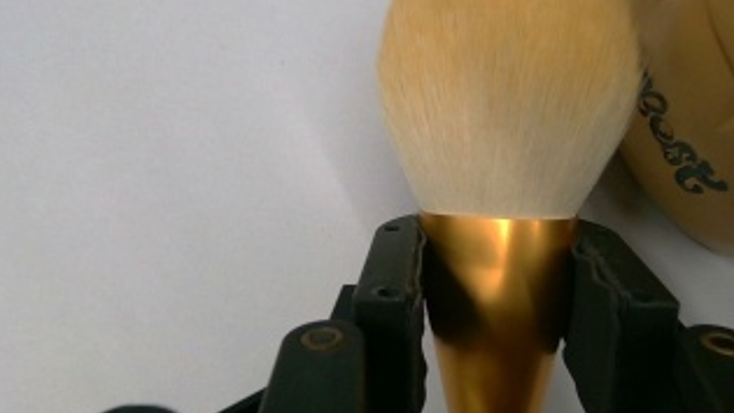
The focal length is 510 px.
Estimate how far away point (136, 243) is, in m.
0.132
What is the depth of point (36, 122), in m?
0.137
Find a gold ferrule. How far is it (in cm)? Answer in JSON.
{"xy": [495, 276], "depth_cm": 8.1}
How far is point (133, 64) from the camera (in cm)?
13.9
